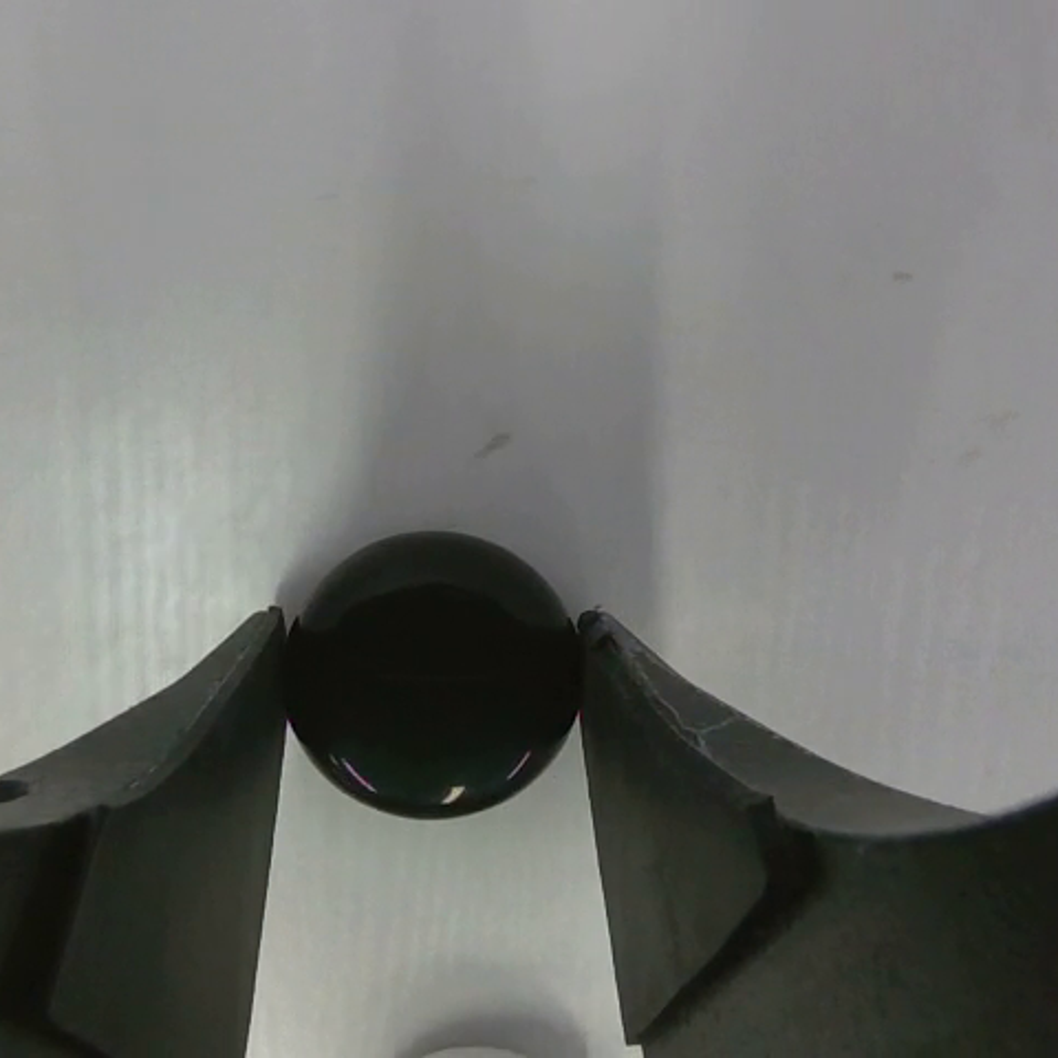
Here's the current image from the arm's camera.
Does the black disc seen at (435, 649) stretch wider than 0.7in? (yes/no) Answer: yes
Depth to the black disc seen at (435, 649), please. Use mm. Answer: 131
